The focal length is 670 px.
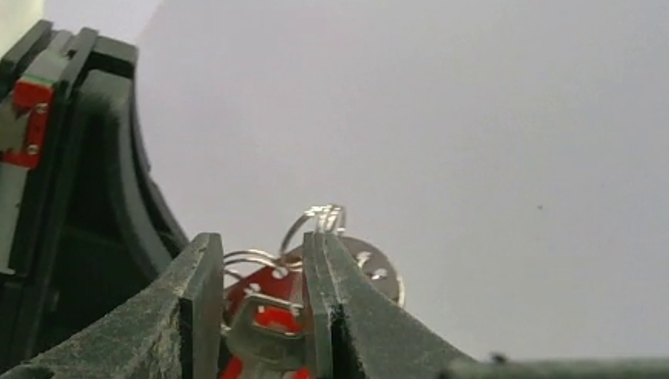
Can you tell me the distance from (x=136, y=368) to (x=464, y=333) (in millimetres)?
670

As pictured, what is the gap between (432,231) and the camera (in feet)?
2.419

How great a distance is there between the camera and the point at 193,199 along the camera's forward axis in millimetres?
850

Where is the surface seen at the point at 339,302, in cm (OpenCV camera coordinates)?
(0.1, 1.7, 10.1)

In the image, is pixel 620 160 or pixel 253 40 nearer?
pixel 620 160

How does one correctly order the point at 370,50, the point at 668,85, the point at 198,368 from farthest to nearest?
the point at 370,50
the point at 668,85
the point at 198,368

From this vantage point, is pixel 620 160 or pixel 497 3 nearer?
pixel 620 160

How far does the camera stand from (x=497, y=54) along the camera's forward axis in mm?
733

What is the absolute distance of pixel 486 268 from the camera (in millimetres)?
713

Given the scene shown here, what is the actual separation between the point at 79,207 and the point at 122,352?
8.5cm

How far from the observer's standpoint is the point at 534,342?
690 mm

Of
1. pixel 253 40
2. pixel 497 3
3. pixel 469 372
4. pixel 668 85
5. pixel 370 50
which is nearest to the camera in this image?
pixel 469 372

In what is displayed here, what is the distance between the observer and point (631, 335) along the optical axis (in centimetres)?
66.2

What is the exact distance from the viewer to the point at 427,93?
75.7 cm

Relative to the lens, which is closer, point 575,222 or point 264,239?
point 575,222

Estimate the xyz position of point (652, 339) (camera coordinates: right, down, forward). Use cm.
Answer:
(30.1, 14.2, 65.6)

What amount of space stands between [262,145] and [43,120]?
686mm

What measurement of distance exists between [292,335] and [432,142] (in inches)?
23.02

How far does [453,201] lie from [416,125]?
0.095 m

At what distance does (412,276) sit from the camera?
2.425ft

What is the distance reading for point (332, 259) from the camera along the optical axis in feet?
0.401

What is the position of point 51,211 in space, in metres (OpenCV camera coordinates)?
(-0.064, 0.005, 0.148)

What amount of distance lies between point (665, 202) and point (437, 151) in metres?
0.229
